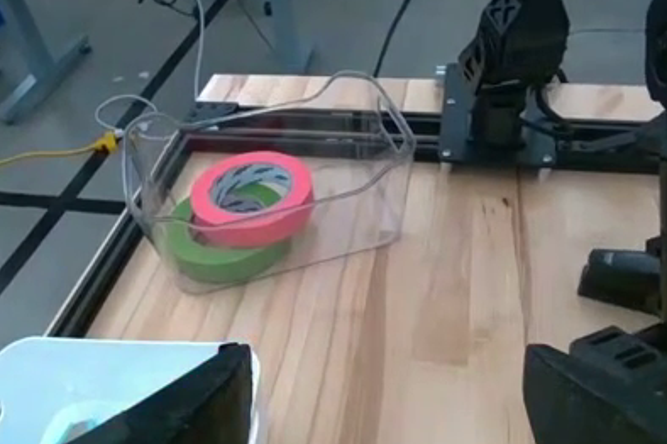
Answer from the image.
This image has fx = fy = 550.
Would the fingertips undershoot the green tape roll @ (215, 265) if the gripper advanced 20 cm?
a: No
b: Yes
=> b
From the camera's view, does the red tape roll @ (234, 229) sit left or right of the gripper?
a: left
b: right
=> a
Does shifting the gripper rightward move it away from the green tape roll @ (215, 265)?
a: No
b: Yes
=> b
